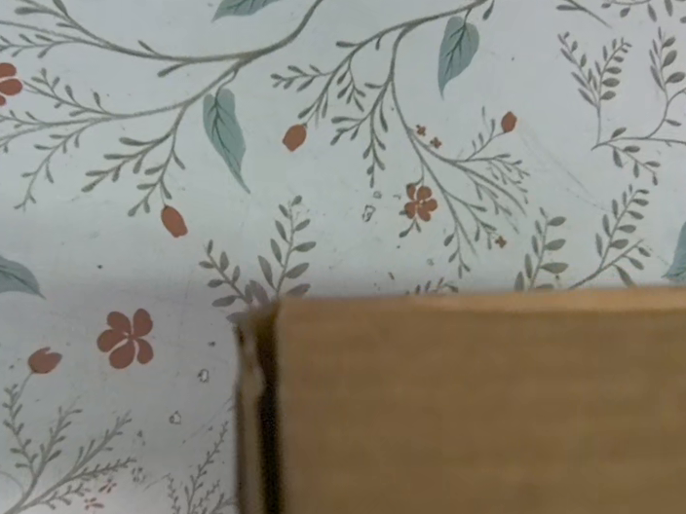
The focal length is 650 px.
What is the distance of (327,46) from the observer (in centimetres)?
23.6

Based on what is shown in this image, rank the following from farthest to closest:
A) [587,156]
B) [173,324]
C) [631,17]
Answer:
[631,17]
[587,156]
[173,324]

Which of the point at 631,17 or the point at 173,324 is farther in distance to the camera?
the point at 631,17

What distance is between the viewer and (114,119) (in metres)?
0.20

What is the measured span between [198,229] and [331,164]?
2.00 inches

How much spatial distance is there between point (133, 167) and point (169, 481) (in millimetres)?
88

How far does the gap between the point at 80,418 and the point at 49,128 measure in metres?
0.08

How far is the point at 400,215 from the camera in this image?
0.23 m

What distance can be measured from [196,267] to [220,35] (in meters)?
0.07

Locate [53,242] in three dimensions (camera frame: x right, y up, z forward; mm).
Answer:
(-84, 3, 183)

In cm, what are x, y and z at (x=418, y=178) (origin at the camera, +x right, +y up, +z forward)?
(2.5, 2.4, 23.4)

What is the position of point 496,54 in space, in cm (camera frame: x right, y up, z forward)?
(5.6, 6.9, 26.2)

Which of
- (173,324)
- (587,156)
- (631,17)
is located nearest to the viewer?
(173,324)

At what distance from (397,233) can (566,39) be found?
0.367 feet

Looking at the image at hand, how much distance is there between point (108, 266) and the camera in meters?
0.19

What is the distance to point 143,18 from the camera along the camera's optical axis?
0.700ft

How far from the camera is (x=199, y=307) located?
0.635 feet

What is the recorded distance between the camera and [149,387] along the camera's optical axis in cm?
18.1

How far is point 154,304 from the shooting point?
18.9 centimetres

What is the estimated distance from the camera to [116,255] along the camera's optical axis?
189mm

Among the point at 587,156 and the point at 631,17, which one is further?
the point at 631,17

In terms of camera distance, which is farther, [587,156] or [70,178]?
[587,156]

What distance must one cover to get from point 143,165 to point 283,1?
7.6 centimetres
